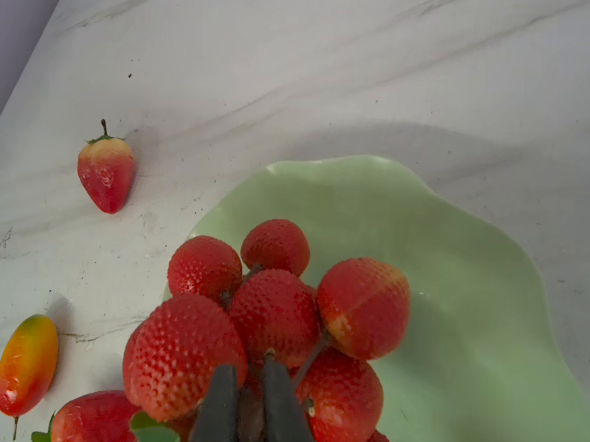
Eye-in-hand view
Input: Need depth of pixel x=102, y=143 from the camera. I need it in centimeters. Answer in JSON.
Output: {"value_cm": 33.8}
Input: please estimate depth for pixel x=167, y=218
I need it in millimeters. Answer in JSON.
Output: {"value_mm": 342}
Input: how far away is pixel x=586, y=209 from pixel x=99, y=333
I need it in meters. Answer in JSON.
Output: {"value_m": 0.389}
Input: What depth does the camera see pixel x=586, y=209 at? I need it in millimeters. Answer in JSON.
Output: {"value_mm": 237}
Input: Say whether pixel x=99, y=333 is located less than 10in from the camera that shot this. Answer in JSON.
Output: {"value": false}
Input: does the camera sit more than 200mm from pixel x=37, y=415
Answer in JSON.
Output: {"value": true}
